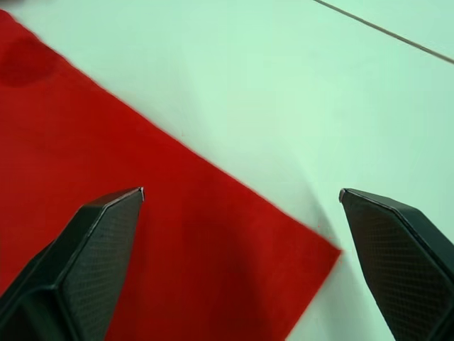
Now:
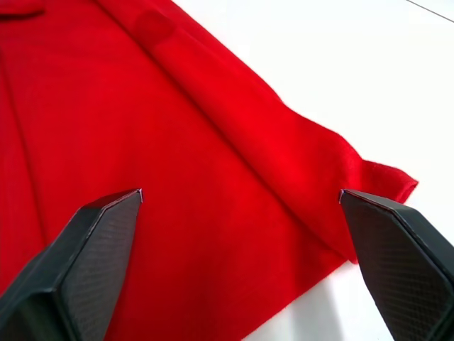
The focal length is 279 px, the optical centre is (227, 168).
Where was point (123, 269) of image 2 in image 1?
on the gripper
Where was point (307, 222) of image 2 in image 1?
moved
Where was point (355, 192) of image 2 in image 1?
on the gripper
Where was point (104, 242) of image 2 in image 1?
on the gripper
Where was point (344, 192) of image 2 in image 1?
on the gripper
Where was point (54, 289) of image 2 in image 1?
on the gripper
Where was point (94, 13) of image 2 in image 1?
out of view
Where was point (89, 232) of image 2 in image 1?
on the gripper
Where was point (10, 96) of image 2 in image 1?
out of view
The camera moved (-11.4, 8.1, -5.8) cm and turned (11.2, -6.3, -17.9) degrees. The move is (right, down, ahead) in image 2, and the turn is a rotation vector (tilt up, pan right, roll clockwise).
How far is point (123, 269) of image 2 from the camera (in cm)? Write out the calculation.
In image 1: it moves with the camera, so can't triangulate
Depth by eye ≈ 8.4 cm
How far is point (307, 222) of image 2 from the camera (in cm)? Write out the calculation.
In image 1: it moved, so can't triangulate
Depth by eye ≈ 11.9 cm
